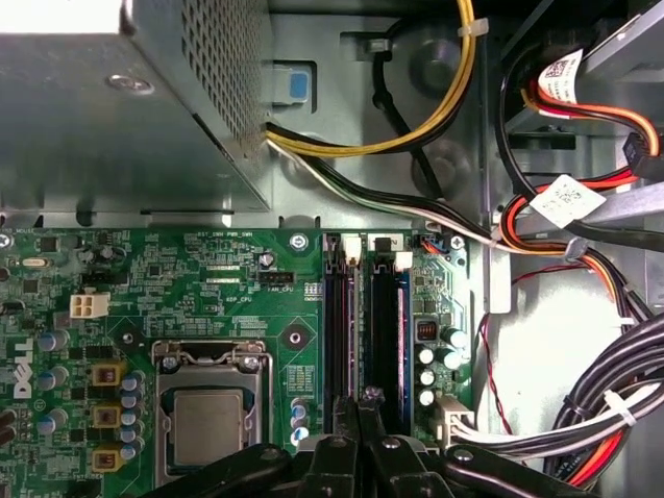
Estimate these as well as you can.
Where along the depth axis is pixel x=374, y=271, counting from the camera?
A: 9.3 cm B: 17.8 cm C: 34.2 cm
Answer: B
What's the distance between pixel x=265, y=458 and pixel x=353, y=58?
A: 9.9 cm B: 33.8 cm C: 18.2 cm
Answer: C
Which sits in front relative to the camera, pixel x=265, y=458 or pixel x=229, y=376?
A: pixel x=229, y=376 B: pixel x=265, y=458
Answer: B
What's the z-distance of pixel x=363, y=208 from the camera?
A: 19.9 cm B: 11.0 cm C: 35.9 cm
Answer: A
Distance of pixel x=353, y=58 from the lens?
A: 20.5 cm B: 32.9 cm C: 12.8 cm
Answer: A
Pixel x=374, y=271 from pixel x=312, y=97, distance?
A: 19.4 cm B: 4.4 cm C: 9.2 cm
Answer: C
Distance of pixel x=527, y=362 from camera < 8.5 cm?
A: No B: Yes
Answer: A
